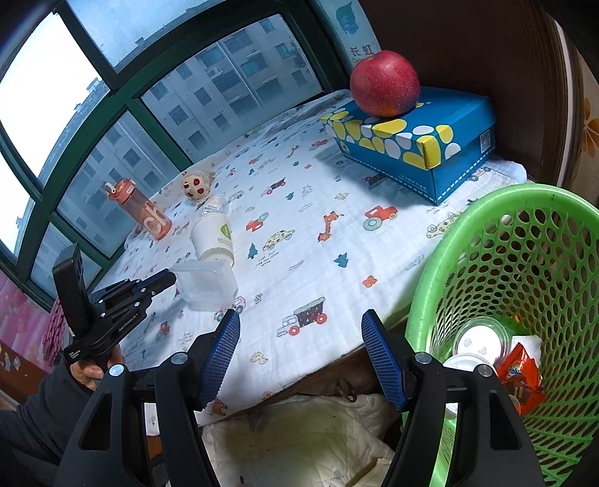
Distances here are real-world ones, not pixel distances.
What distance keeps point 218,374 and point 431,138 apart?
0.236 m

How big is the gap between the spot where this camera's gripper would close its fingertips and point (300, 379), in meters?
0.096

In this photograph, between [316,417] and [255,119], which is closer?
[316,417]

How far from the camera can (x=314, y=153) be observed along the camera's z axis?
0.442 m

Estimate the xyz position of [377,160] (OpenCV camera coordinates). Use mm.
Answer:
(105, -127, 279)

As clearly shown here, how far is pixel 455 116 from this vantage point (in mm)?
165

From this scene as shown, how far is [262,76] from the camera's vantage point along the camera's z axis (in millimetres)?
610

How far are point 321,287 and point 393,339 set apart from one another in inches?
5.94

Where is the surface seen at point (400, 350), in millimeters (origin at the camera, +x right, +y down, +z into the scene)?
(41, 38, 81)

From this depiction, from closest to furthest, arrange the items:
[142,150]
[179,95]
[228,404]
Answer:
[228,404], [179,95], [142,150]

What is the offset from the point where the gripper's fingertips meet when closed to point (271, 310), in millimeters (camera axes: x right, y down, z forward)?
(-31, 25, 122)

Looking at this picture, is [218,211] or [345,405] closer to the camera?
[345,405]

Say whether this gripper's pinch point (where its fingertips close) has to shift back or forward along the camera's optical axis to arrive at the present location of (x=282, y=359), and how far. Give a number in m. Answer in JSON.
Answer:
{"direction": "forward", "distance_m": 0.078}

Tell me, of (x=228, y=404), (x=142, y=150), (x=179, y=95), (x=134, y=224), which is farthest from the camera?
(x=134, y=224)

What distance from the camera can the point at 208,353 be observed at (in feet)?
0.267

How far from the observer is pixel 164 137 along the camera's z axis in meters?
0.615

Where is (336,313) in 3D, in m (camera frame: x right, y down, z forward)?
(0.035, 0.055, 0.211)

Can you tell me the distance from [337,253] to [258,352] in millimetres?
138

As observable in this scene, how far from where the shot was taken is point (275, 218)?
1.188ft

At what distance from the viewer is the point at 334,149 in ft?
1.364

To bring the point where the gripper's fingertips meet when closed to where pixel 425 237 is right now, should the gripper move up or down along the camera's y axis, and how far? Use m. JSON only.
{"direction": "up", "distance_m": 0.055}

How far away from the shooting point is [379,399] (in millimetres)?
414

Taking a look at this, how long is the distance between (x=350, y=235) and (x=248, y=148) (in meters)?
0.581

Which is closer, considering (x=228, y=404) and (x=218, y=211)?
(x=228, y=404)

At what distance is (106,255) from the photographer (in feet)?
2.605

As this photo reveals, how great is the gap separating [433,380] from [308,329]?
0.529 feet

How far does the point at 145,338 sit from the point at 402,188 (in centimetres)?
49.5
